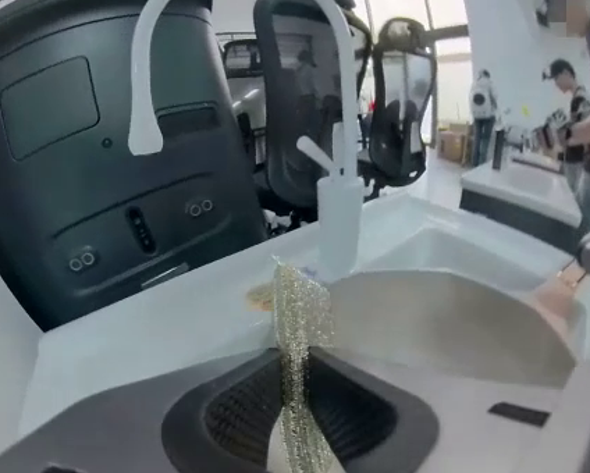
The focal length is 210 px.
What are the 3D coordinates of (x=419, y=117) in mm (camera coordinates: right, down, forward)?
(680, -664, 982)

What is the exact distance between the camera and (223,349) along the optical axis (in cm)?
19.1

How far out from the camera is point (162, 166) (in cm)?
31.1

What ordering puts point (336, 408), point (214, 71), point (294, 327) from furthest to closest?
point (214, 71) → point (294, 327) → point (336, 408)

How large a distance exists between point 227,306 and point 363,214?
27.7 cm

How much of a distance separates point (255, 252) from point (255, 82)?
111.2 cm

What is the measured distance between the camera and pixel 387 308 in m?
0.250

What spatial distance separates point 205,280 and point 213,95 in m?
0.337

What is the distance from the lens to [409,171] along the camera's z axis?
105.4cm

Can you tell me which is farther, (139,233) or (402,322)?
(139,233)

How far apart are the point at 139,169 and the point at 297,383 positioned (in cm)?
36.8

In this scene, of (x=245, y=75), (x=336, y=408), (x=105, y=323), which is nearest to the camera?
(x=336, y=408)

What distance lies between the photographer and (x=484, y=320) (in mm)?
187

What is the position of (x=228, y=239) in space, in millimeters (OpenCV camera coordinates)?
(-143, 7, 443)

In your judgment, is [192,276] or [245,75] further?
[245,75]

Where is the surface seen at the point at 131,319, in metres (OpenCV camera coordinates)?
(-0.199, 0.098, 0.205)

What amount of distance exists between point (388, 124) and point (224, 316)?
1.114 meters

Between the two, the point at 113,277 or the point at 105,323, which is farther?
the point at 113,277

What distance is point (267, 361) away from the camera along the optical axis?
0.083 m

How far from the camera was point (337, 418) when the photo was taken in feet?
0.229

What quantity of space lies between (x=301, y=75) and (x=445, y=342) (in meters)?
0.689

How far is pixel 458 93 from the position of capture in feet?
10.541

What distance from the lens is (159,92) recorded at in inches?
10.63
